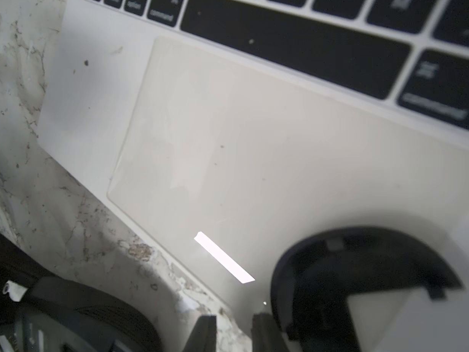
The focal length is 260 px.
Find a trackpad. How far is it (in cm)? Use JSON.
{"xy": [252, 163], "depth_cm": 10.1}
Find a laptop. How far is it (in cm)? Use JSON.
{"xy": [272, 101], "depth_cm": 9.7}
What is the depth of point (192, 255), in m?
0.115
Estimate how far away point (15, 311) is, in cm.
14.1
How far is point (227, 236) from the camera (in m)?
0.107
